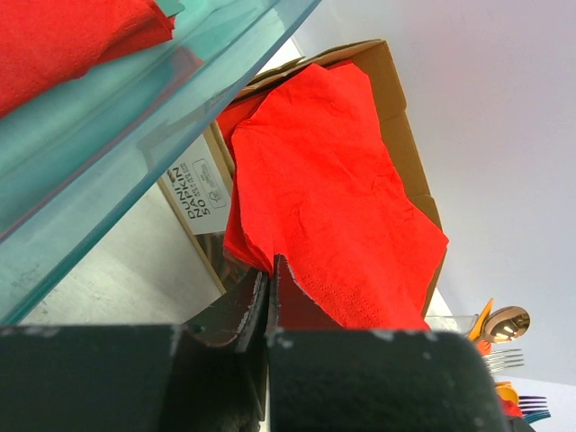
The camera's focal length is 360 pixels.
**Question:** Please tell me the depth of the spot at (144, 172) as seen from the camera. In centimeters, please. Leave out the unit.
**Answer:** 10.0

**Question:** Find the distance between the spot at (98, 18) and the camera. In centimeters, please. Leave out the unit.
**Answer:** 13.9

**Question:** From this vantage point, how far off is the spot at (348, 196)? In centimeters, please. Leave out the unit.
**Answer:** 24.4

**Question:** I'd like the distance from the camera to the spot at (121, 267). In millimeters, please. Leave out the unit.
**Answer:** 169

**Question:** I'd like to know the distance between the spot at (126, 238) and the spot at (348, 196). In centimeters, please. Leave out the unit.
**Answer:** 14.3

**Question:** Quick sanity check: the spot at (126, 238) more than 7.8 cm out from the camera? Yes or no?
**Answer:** yes

